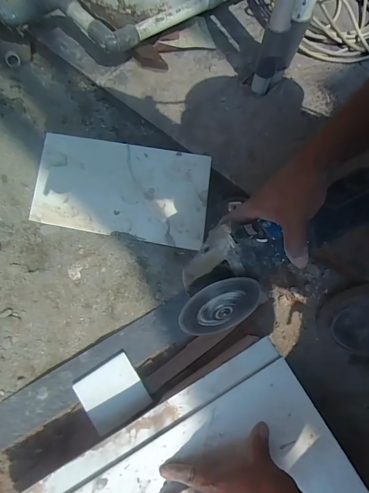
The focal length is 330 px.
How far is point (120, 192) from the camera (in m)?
0.55
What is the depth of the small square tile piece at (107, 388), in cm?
48.9
